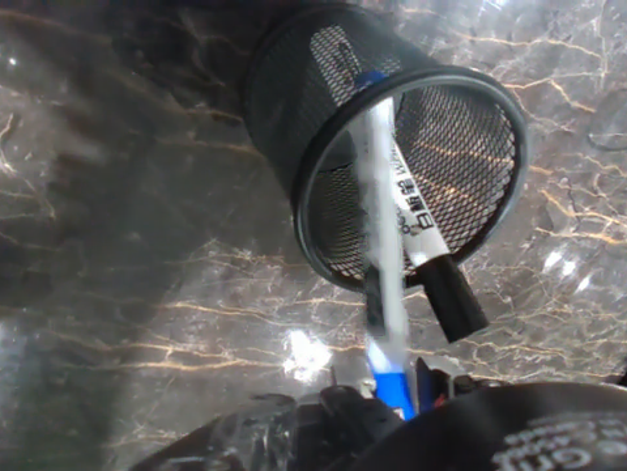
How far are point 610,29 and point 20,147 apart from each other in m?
0.292

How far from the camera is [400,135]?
30.9 centimetres

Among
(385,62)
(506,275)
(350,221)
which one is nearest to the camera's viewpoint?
(385,62)

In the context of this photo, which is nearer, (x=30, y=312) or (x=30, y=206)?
(x=30, y=206)

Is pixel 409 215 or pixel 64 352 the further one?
pixel 64 352

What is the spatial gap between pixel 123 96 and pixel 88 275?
0.097 m

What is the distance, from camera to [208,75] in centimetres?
25.9

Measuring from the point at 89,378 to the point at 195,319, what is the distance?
70mm

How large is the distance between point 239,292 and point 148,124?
113 millimetres

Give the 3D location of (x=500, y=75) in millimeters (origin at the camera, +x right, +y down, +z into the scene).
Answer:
(95, -81, 306)

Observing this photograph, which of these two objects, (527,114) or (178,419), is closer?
(527,114)

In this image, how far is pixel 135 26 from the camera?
0.783 ft

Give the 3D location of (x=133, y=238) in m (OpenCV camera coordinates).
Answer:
(-0.090, 0.002, 0.294)

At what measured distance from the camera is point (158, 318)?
32.7 centimetres

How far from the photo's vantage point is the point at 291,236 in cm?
32.3

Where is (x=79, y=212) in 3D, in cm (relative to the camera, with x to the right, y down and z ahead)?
(-11.1, -1.1, 27.7)

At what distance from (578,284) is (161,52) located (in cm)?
32.4

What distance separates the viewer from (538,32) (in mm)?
299

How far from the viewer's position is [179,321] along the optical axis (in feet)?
1.092

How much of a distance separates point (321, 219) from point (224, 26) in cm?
9.6

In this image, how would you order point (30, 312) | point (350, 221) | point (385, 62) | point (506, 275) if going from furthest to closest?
point (506, 275), point (30, 312), point (350, 221), point (385, 62)

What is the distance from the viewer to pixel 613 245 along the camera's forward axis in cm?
41.0

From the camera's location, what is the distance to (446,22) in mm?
280
